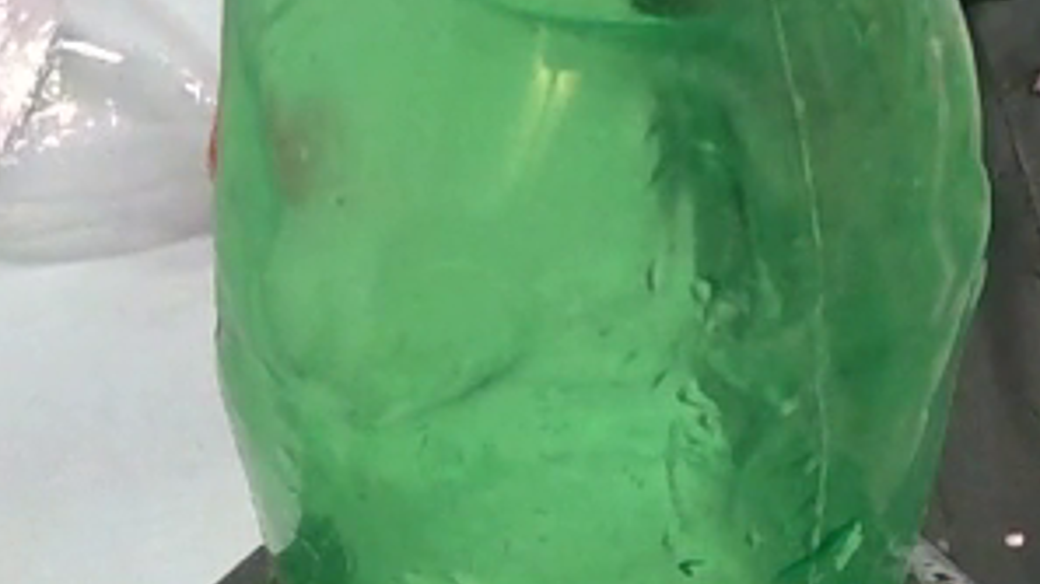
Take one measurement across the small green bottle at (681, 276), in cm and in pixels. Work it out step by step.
True size ≈ 5.8 cm
Endpoints: (215, 276), (985, 276)
Apparent size = 985 − 215 = 770 px
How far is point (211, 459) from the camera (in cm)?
34.7
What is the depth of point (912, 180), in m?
0.093
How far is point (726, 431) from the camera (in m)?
0.095
